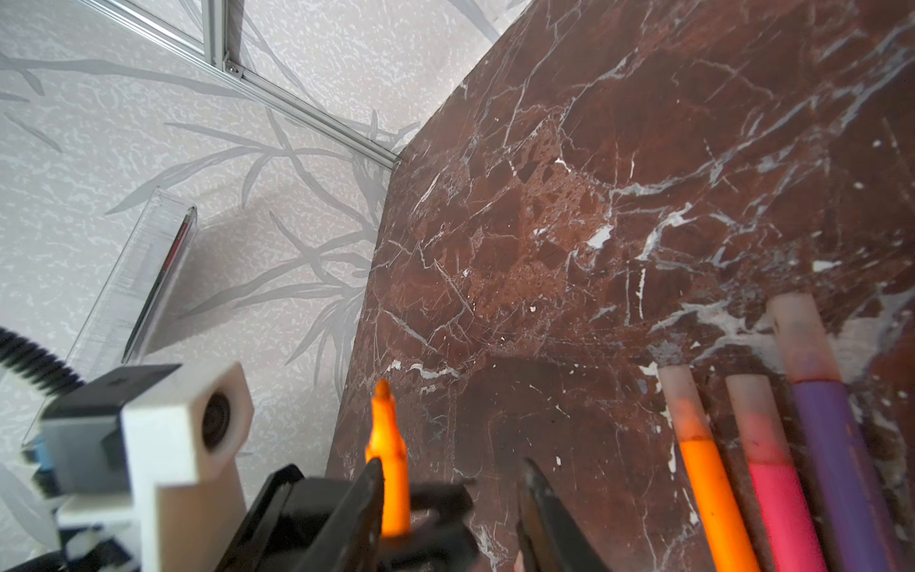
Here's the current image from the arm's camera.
If the translucent pink pen cap seen at 687,413 slid straight toward the gripper, which way would it move across this image, right or left?
Options: right | left
Answer: left
Turning the picture 90 degrees anticlockwise into portrait, which half would hold the translucent pink pen cap seen at 687,413, the bottom or top?
Options: top | bottom
Answer: top
